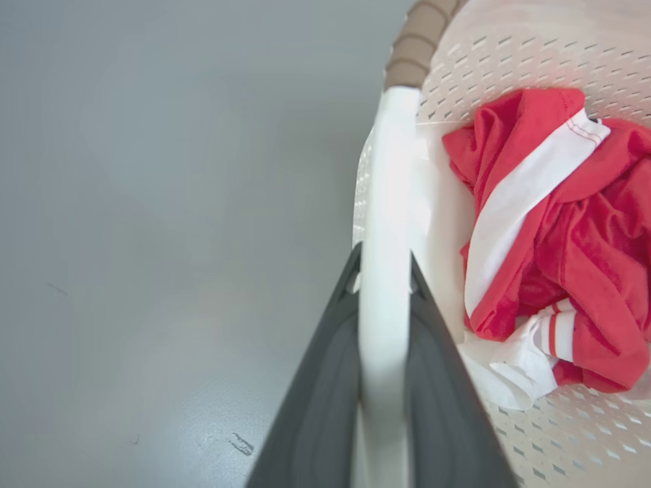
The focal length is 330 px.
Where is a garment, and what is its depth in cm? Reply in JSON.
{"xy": [593, 202], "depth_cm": 17.4}
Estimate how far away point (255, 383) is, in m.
0.22
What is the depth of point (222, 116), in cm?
22.3
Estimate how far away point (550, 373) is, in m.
0.18
